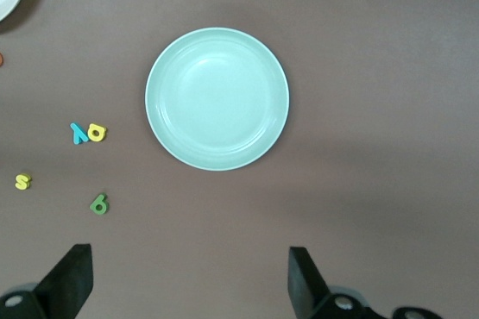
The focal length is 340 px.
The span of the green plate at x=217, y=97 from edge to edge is 20 centimetres.
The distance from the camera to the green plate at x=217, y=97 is 48 centimetres.
